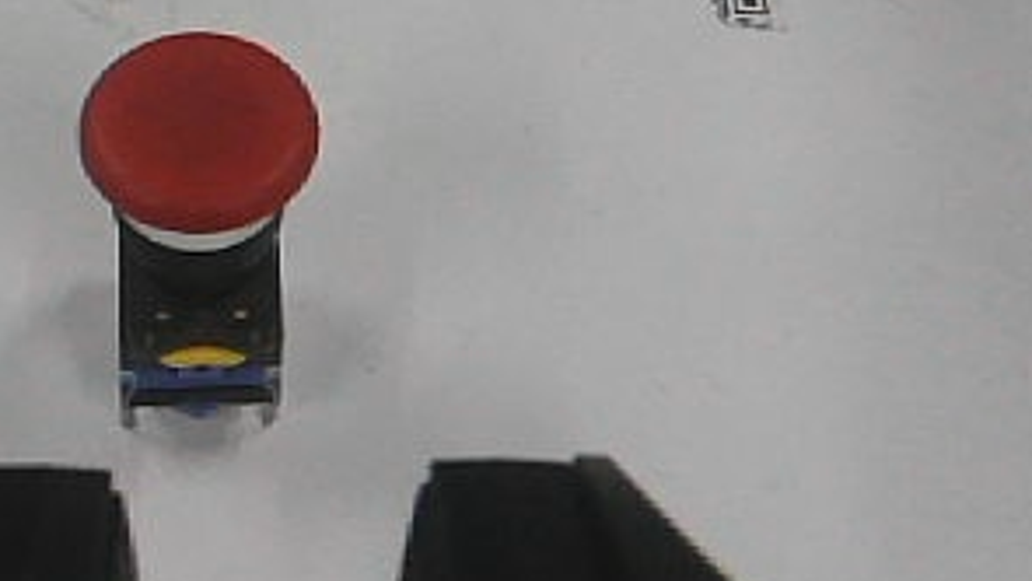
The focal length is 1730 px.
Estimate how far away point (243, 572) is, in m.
0.31
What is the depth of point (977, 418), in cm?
33.8
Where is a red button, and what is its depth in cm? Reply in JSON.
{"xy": [197, 131], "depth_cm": 27.2}
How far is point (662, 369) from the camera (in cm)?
34.0
